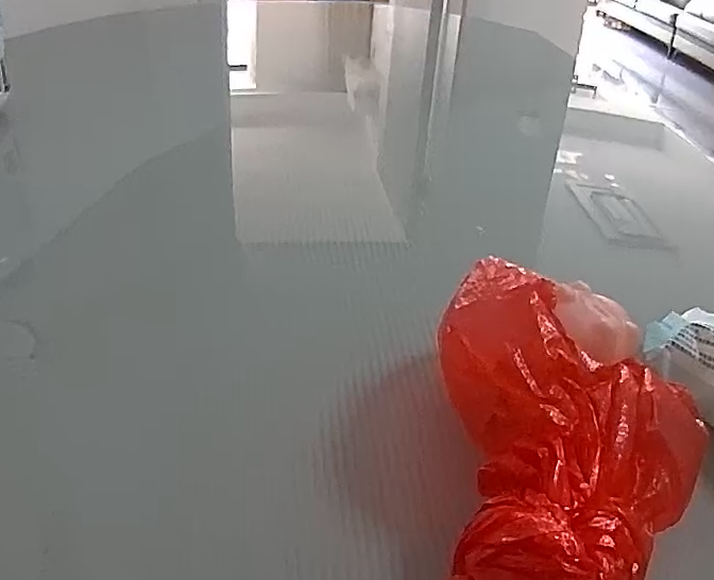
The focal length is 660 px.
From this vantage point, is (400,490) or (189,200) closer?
(400,490)

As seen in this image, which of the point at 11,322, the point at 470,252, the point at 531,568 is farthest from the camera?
the point at 470,252

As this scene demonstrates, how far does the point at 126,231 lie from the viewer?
32.5cm

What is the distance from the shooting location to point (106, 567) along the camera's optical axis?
16.4 cm

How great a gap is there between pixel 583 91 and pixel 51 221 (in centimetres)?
51.8

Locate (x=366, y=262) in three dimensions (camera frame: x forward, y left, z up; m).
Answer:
(0.305, -0.004, 0.013)

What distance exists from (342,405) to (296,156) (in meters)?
0.23

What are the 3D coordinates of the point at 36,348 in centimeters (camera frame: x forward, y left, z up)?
(24.4, 13.1, -1.9)

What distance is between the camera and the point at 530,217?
36.0 cm

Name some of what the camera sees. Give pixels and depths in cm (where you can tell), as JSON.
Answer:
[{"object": "glass table", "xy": [179, 310]}, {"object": "knotted red plastic bag", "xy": [550, 480], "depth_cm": 14.7}]

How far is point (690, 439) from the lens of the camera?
0.17 metres

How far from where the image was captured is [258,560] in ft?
0.56

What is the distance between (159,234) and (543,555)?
0.841 ft

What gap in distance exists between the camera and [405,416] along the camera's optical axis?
222 millimetres

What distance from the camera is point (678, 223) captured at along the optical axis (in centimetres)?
38.2

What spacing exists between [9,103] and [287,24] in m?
0.38

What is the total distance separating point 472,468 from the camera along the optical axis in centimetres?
20.4

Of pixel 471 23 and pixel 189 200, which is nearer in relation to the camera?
pixel 189 200
